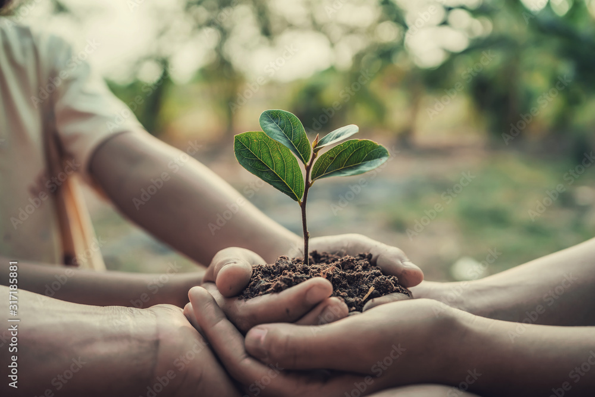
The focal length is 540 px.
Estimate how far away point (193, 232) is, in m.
0.416
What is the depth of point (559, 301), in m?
0.351
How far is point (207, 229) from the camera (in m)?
0.411
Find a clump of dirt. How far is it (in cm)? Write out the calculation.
Location: (332, 269)
Edges: (253, 274), (410, 292)
Size in pixels = sqrt((410 - 253)**2 + (292 - 274)**2) = 158 px
Real size ~ 9.0 cm
Depth = focal length * real size / size in pixels = 540 * 9.0 / 158 = 30.8 cm
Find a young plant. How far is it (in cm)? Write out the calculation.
Location: (295, 141)
Edges: (234, 150), (383, 162)
Size in pixels = sqrt((383 - 234)**2 + (162 - 150)**2) = 149 px
Real size ~ 8.7 cm
Depth = focal length * real size / size in pixels = 540 * 8.7 / 149 = 31.5 cm
